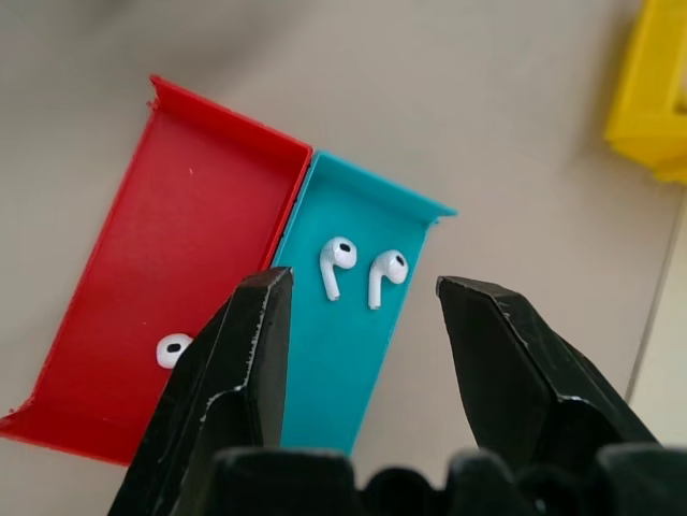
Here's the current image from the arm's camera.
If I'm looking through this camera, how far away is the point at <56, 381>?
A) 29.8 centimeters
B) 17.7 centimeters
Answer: B
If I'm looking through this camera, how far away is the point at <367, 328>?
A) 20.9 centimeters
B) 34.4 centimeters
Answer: A
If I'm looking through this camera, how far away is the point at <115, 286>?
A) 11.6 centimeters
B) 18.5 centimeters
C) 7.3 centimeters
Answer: B
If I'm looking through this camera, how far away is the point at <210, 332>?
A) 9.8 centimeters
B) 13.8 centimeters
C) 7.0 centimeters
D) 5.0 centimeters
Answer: C
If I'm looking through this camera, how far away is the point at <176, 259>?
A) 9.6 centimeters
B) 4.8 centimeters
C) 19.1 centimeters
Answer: C
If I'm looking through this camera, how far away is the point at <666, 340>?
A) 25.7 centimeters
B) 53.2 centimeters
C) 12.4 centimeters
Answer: A
